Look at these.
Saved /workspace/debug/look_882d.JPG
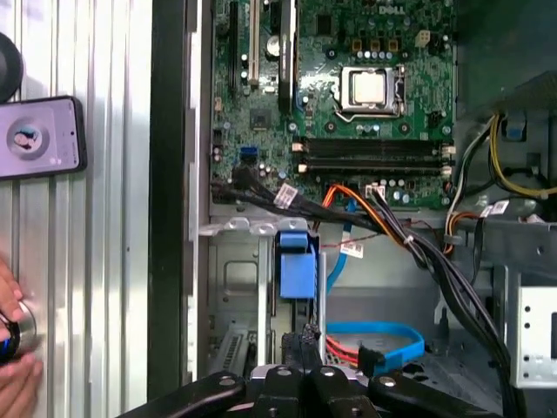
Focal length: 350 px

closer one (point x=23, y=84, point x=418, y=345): point x=418, y=345
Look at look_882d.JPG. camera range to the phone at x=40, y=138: 35 cm
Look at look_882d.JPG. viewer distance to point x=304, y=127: 35 cm
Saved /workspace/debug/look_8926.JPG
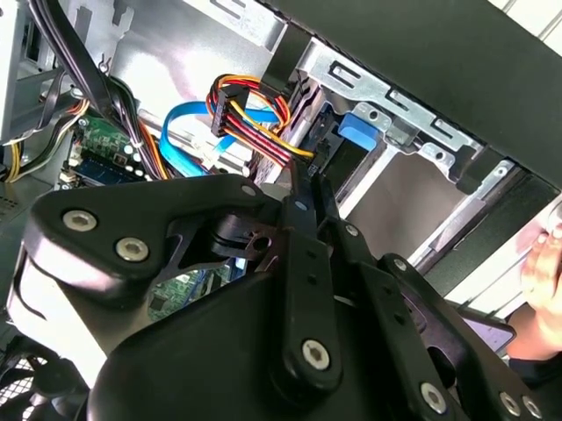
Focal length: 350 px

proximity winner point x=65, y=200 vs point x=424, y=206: point x=65, y=200
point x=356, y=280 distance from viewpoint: 10 cm
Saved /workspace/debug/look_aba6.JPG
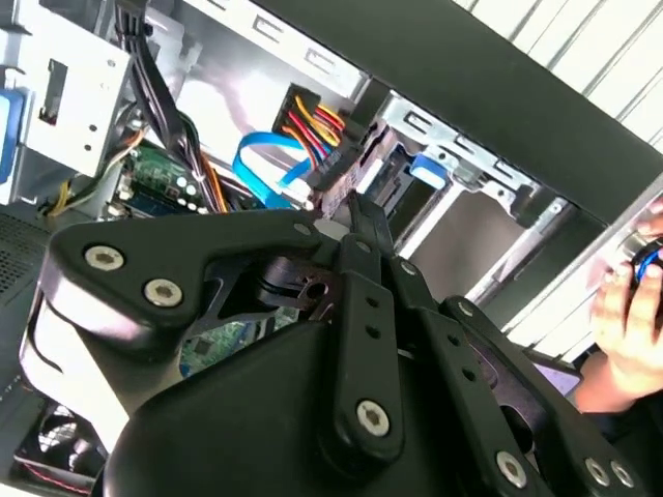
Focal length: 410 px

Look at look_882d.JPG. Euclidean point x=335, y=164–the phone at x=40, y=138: 30 cm
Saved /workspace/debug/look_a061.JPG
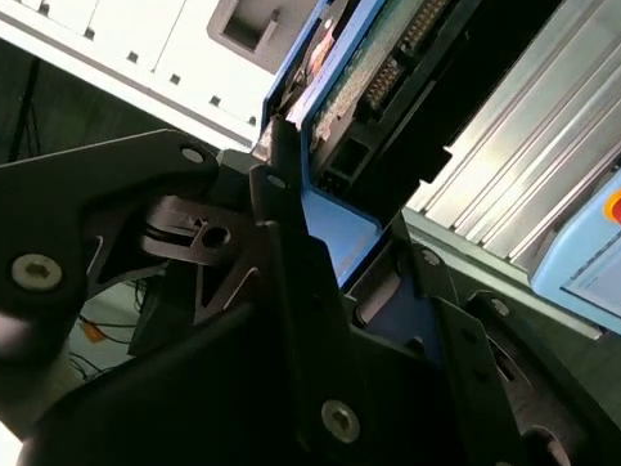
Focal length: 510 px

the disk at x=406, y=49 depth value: 12 cm
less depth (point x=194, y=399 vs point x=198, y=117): point x=194, y=399
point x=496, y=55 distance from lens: 12 cm
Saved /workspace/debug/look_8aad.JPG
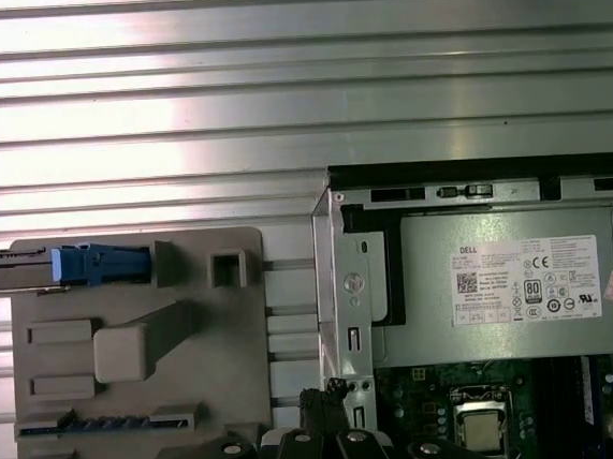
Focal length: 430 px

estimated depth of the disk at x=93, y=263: 24 cm
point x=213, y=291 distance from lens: 36 cm
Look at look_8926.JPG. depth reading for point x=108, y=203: 8 cm
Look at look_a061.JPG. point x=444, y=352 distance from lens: 10 cm
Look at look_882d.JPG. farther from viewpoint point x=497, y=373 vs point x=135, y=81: point x=135, y=81
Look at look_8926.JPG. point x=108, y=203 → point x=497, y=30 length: 13 cm
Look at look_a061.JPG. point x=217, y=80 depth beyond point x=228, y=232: 33 cm
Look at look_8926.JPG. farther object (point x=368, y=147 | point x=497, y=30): point x=368, y=147
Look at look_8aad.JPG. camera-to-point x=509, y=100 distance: 39 cm
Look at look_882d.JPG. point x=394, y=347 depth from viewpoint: 36 cm
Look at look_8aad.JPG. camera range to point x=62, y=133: 37 cm
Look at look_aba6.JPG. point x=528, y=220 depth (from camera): 19 cm
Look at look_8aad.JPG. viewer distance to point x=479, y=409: 35 cm
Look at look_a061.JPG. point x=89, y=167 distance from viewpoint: 9 cm
